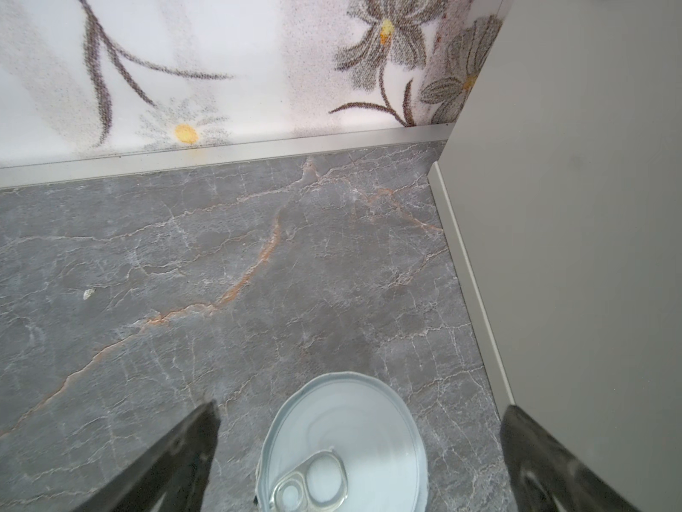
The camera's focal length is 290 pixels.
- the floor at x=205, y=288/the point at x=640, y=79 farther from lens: the floor at x=205, y=288
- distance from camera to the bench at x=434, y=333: 0.210 m
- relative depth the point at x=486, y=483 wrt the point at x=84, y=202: -0.064 m
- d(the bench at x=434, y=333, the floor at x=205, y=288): 0.173 m
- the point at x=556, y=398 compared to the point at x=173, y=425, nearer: the point at x=556, y=398
